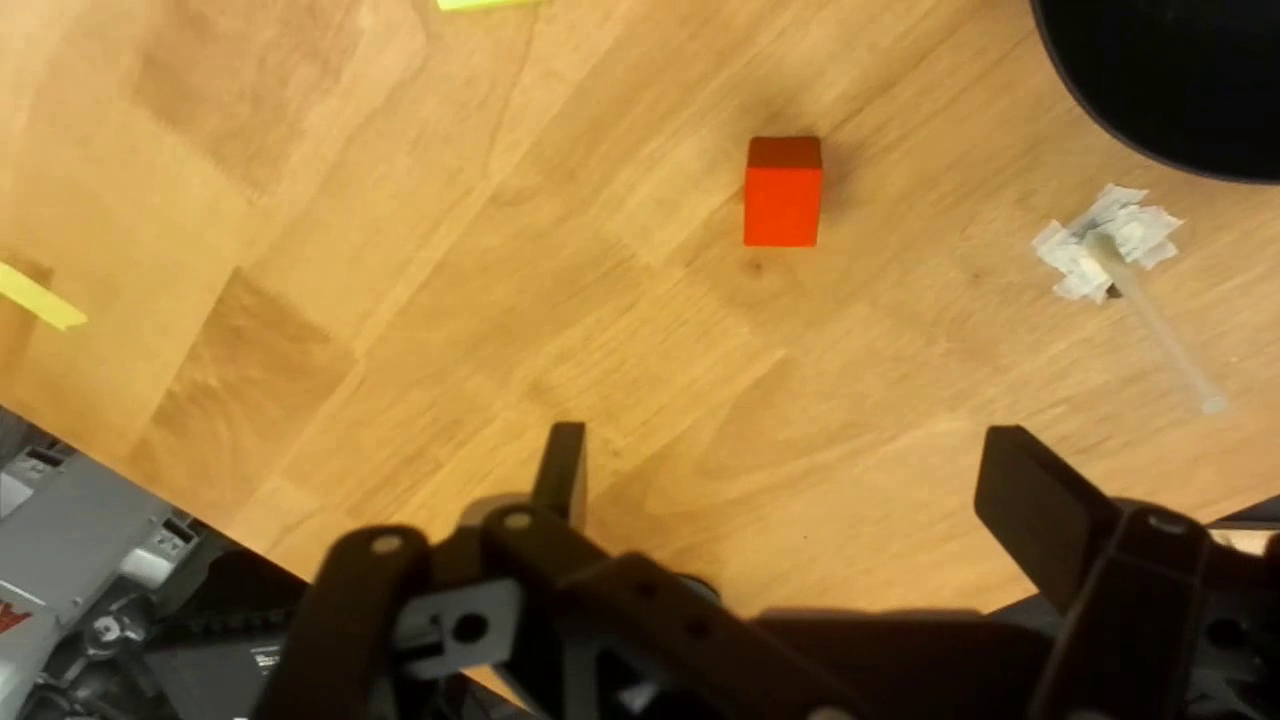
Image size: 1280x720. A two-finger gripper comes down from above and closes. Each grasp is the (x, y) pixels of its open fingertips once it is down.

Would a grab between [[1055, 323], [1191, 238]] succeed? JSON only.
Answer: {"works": false, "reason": "misses"}

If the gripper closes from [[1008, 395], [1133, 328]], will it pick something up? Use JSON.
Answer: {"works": false, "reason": "misses"}

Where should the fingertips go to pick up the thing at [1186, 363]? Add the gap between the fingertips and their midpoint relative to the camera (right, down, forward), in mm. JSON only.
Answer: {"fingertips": [[1121, 359], [1213, 315]], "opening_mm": 29, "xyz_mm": [178, -9, 250]}

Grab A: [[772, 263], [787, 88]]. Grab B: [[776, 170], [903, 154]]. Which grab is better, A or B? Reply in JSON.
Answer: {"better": "A", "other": "finger_hits_object"}

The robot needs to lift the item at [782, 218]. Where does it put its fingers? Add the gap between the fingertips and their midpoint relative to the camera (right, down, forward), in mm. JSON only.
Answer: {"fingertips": [[721, 180], [844, 184]], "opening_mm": 49, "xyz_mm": [56, -74, 298]}

